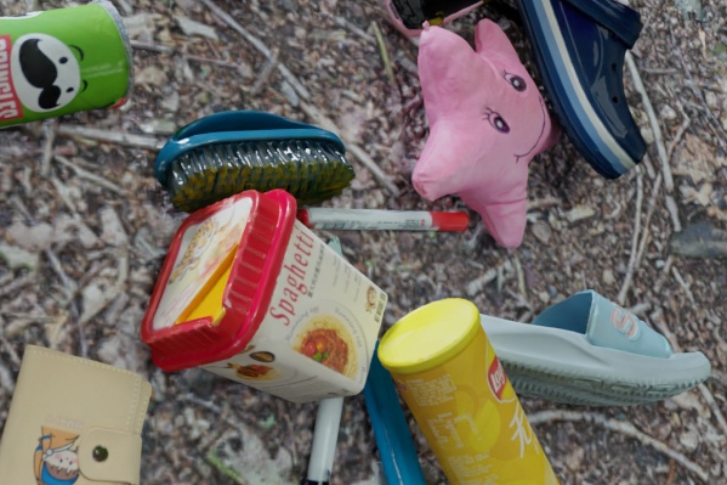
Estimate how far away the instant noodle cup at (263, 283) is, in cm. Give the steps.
Edge pixels: (162, 266), (383, 319)
Actual size across the line of sight: about 14.8 cm
Size in pixels = sqrt((383 - 162)^2 + (319 - 266)^2) = 227 px
Focal length: about 1110 px
Distance from the camera = focal length * actual size / size in pixels = 1110 * 14.8 / 227 = 72.4 cm
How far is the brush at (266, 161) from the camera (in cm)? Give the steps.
Edge pixels: (156, 179), (352, 166)
Actual size across the line of sight: about 13.8 cm
Size in pixels = sqrt((352 - 156)^2 + (179 - 166)^2) = 196 px
Distance from the camera = focal length * actual size / size in pixels = 1110 * 13.8 / 196 = 78.2 cm
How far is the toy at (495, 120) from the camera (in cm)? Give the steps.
Edge pixels: (499, 26), (489, 234)
Actual size across the line of sight: about 16.3 cm
Size in pixels = sqrt((499 - 489)^2 + (234 - 26)^2) = 208 px
Distance from the camera = focal length * actual size / size in pixels = 1110 * 16.3 / 208 = 87.0 cm
